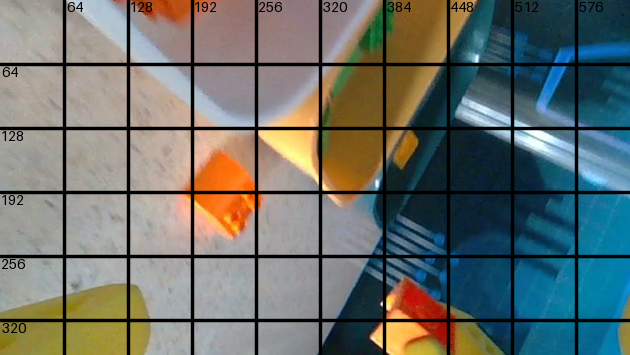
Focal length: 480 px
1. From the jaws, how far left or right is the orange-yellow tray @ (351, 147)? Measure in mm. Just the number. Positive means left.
+24
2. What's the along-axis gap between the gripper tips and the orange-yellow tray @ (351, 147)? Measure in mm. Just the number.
247
